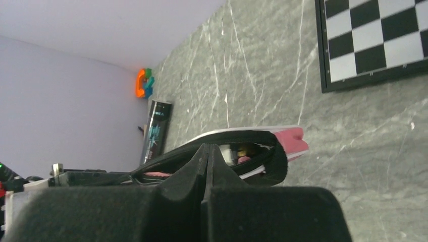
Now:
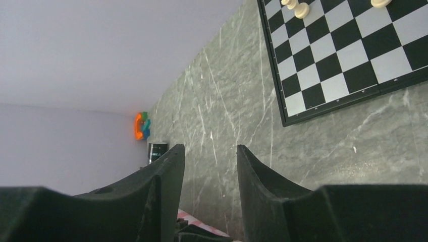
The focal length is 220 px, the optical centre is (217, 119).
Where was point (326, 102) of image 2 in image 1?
[388, 67]
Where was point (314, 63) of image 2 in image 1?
[379, 18]
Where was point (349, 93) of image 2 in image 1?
[424, 57]
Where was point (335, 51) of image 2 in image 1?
[414, 3]
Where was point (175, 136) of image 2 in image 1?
[182, 97]
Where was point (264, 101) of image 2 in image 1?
[299, 63]
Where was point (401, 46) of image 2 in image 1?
out of view
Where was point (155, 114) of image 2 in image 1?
[161, 72]
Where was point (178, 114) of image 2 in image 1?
[188, 73]
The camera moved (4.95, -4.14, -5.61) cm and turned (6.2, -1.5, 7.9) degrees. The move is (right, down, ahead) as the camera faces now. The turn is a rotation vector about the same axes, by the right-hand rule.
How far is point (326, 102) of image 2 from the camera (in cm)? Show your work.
In image 1: (388, 67)
Lens distortion: small
Without the rotation = (388, 67) rotated by (-6.2, 1.5, -7.9) degrees = (386, 68)
Shift in x = 386 - 326 = 60 px
Pixels from centre = 386 - 217 = 169 px
Depth = (focal length × move right - pixels from centre × move ahead) / shift = (220 × 4.95 - 169 × (-5.61)) / 60 = (1089 - (-948.09)) / 60 = 2037.09 / 60 = 34.0 cm
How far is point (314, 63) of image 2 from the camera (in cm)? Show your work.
In image 1: (379, 18)
Lens distortion: small
Without the rotation = (379, 18) rotated by (-6.2, 1.5, -7.9) degrees = (367, 23)
Shift in x = 367 - 314 = 53 px
Pixels from centre = 367 - 217 = 150 px
Depth = (focal length × move right - pixels from centre × move ahead) / shift = (220 × 4.95 - 150 × (-5.61)) / 53 = (1089 - (-841.5)) / 53 = 1930.5 / 53 = 36.4 cm
